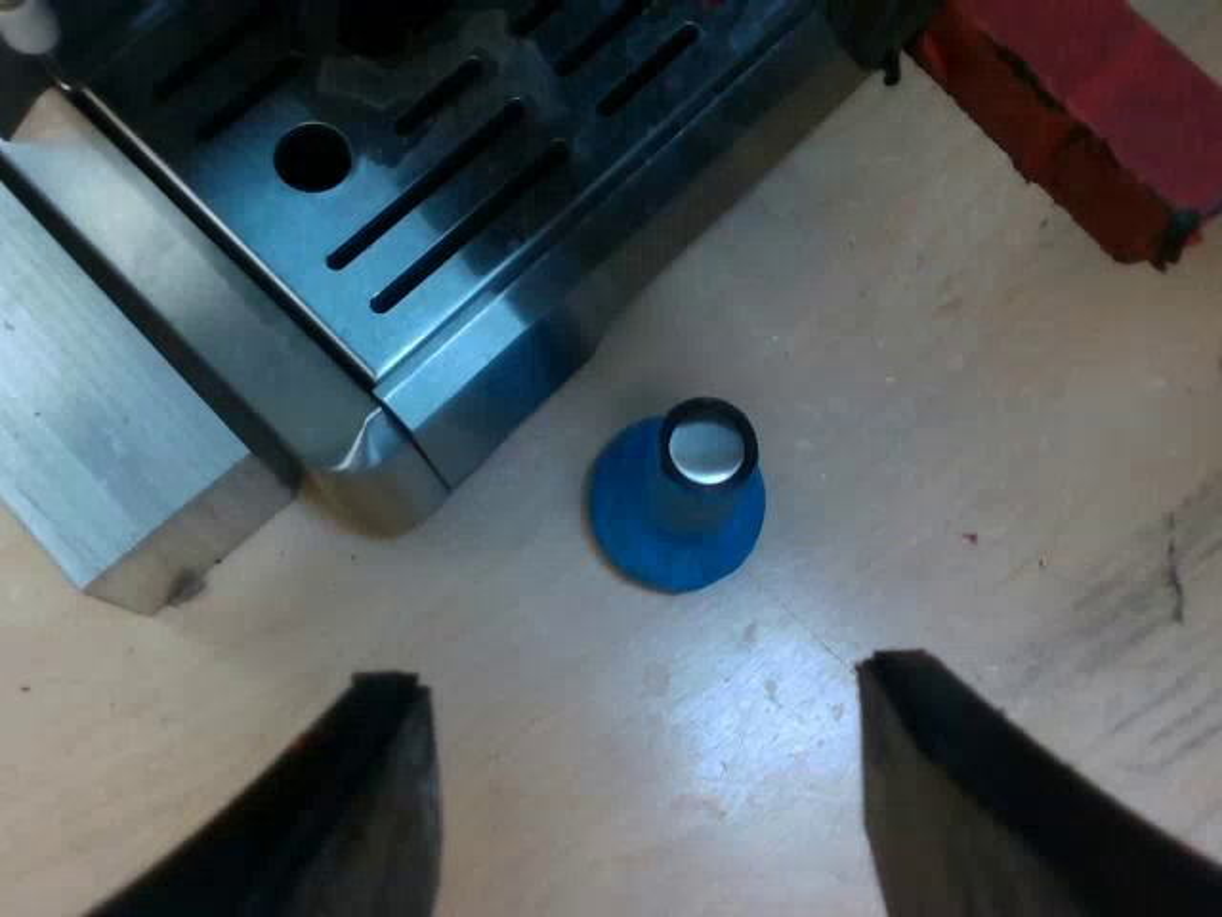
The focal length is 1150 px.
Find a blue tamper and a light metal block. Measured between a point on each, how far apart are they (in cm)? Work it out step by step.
Blue tamper: at (678, 501), depth ≈ 27.9 cm
Light metal block: at (115, 440), depth ≈ 27.9 cm
Offset in the image plane ≈ 13.6 cm
Depth offset = 27.9 − 27.9 = 0.0 cm
Total distance = √(offset in the image plane² + depth offset²) = √(13.6² + 0.0²) = 13.6 cm
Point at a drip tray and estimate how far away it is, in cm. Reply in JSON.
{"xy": [440, 211], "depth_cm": 29.3}
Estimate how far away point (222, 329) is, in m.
0.285
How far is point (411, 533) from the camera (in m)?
0.332
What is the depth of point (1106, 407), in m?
0.354
